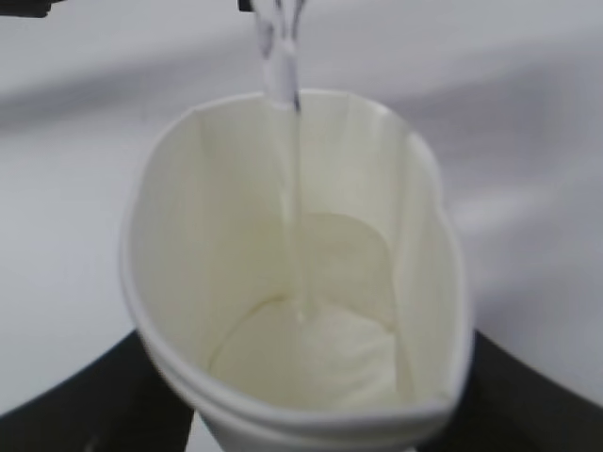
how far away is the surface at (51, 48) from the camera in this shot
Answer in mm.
Roughly 496 mm from the viewpoint.
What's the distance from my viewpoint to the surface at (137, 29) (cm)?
The camera is 50.2 cm from the surface at (137, 29).
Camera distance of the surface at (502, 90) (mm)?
346 mm, roughly.
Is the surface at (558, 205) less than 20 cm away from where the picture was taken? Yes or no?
no
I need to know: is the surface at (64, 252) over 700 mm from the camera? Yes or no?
no
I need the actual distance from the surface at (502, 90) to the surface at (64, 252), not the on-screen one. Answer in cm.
Close to 32.2 cm.
